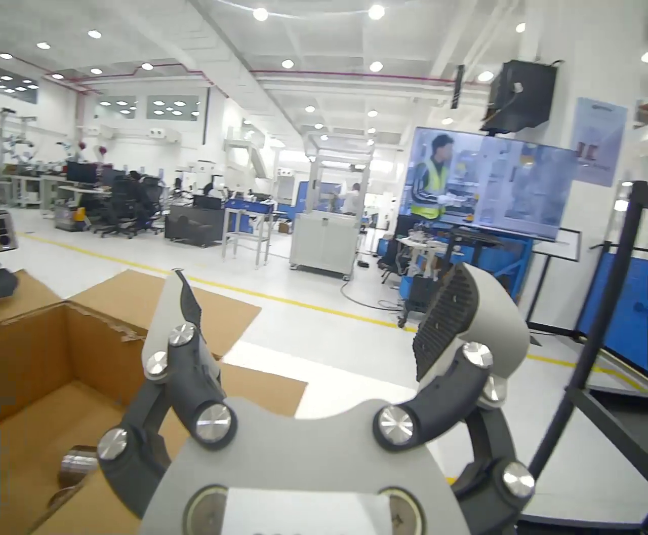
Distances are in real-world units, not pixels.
Measure pixel (96, 244) to pixel (70, 247), straight line. A rough figure will do.
=> 1 ft
Is pixel (490, 150) less than 5 ft away from where the picture was taken?
=> nope
Has pixel (96, 244) got more than 6 ft of space between it and the camera?
=> yep
Find the distance between pixel (70, 247) and the camera. A rough figure will do.
=> 10 ft
Check: the cylinder seen at (78, 464) nearer than 0.4 ft to camera?
=> nope
depth of pixel (113, 192)
A rough figure will do.
=> 13 ft
